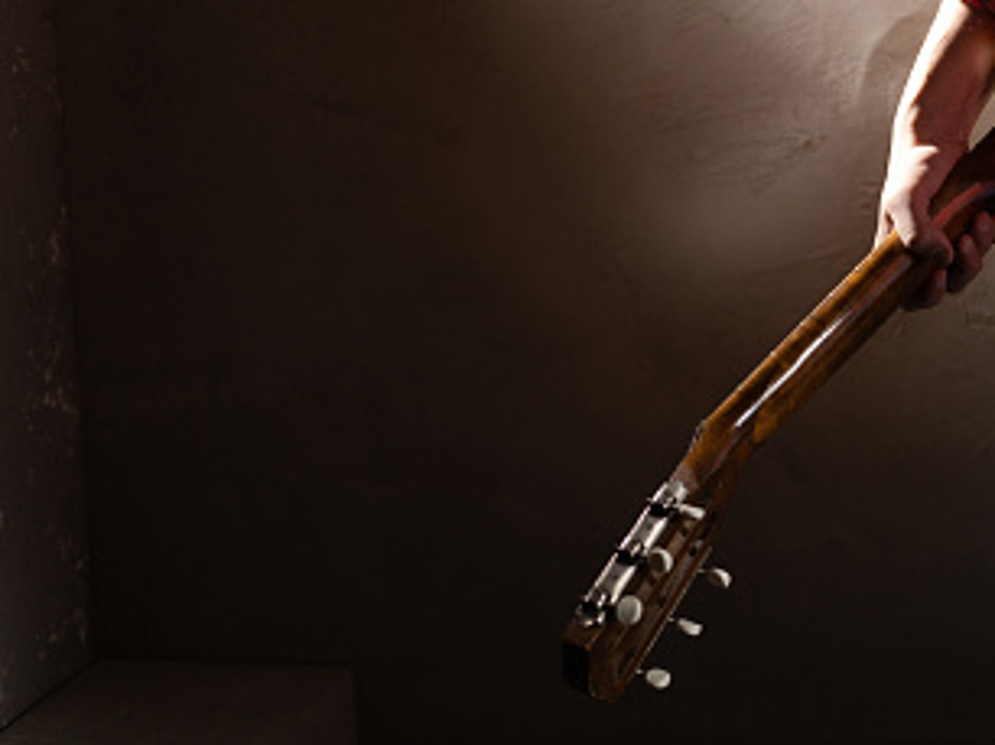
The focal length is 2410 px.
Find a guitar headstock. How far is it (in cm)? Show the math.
Pixel: (645, 587)
Opposite edges: (583, 691), (723, 473)
Apparent span = √((723 − 583)² + (691 − 473)²) = 259 px
Actual span ≈ 17.4 cm
Depth = focal length × actual span / apparent span = 2410 × 17.4 / 259 = 161.9 cm
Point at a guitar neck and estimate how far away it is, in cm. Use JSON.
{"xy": [886, 291], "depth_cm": 186.6}
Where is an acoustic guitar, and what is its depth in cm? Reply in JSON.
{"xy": [869, 294], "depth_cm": 185.8}
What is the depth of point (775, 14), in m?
2.297
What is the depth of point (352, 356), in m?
2.422
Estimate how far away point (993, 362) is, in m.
2.379
